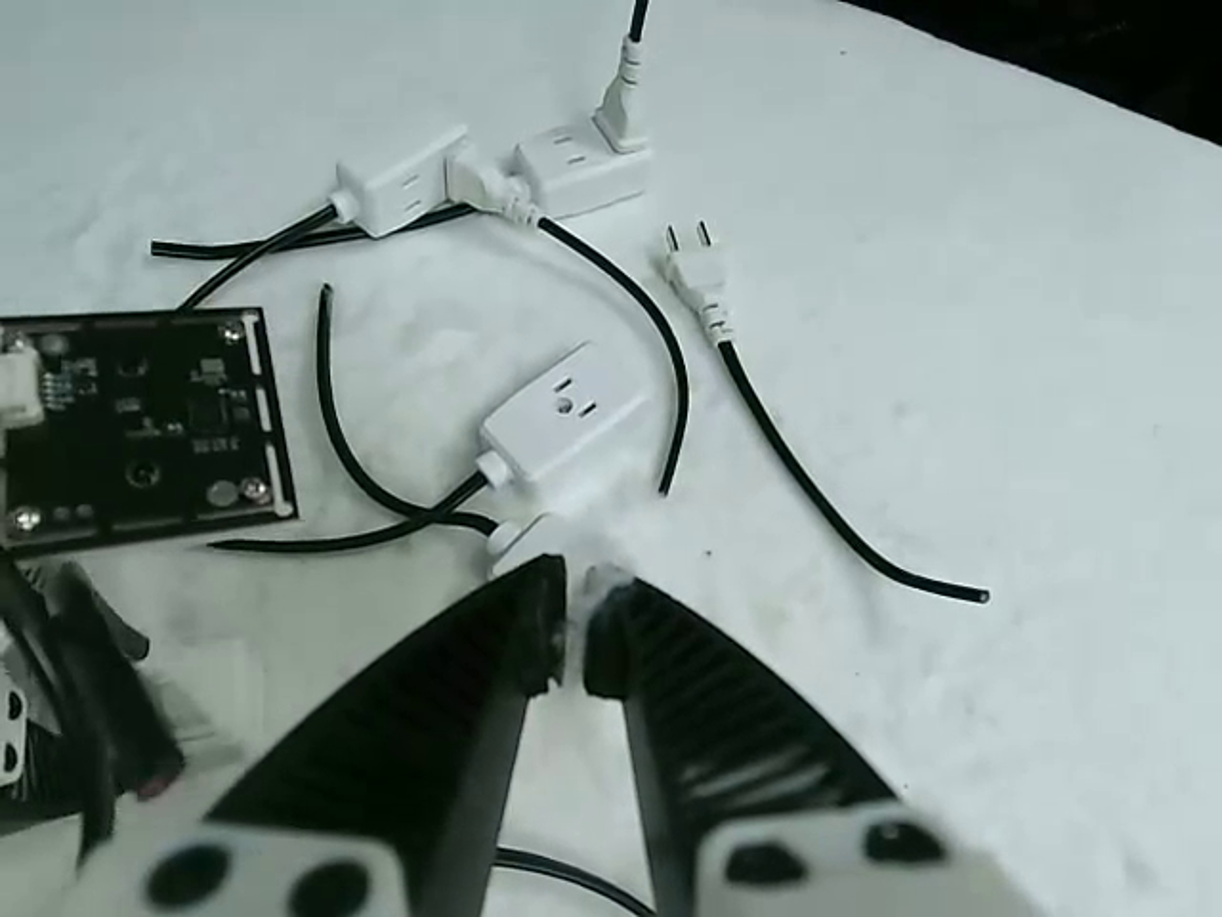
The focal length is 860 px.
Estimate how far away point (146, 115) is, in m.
0.339
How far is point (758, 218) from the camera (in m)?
0.339
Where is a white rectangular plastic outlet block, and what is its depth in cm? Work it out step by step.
Position in the image: (569, 167)
Edges: (572, 125), (599, 207)
Size in the image = √((599 - 572)² + (207 - 125)²) = 86 px
Real size ≈ 3.2 cm
Depth = focal length · real size / size in the image = 860 · 3.2 / 86 = 32.0 cm
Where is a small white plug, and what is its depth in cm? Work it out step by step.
Position in the image: (694, 268)
Edges: (688, 245), (713, 343)
Size in the image = √((713 - 688)² + (343 - 245)²) = 101 px
Real size ≈ 3.8 cm
Depth = focal length · real size / size in the image = 860 · 3.8 / 101 = 32.4 cm
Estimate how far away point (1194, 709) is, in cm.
25.7
